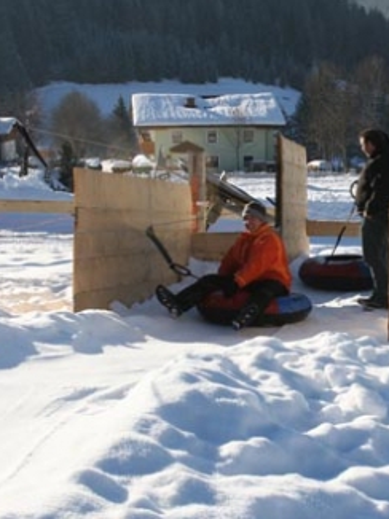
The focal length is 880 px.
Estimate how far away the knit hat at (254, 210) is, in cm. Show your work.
Edge pixels: (241, 212), (267, 212)
Real span: about 23.9 cm
Span in the image = 267 - 241 = 26 px
Depth = focal length * real span / span in the image = 880 * 23.9 / 26 = 808.9 cm
